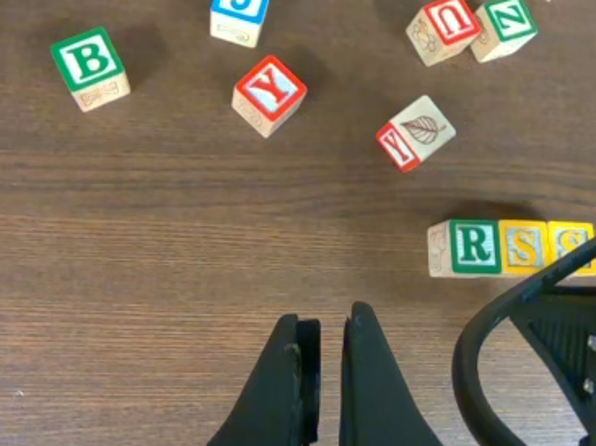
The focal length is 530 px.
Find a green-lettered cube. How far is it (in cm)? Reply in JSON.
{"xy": [88, 62], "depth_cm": 28.1}
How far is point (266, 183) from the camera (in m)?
0.313
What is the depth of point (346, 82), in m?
0.340
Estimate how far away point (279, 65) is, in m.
0.301
